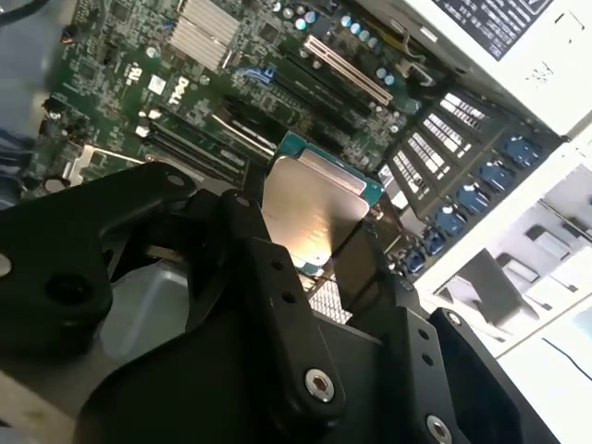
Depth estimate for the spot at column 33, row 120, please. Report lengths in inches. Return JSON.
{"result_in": 13.7}
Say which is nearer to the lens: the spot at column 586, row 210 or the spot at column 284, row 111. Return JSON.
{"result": "spot at column 284, row 111"}
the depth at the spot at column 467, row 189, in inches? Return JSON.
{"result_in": 9.6}
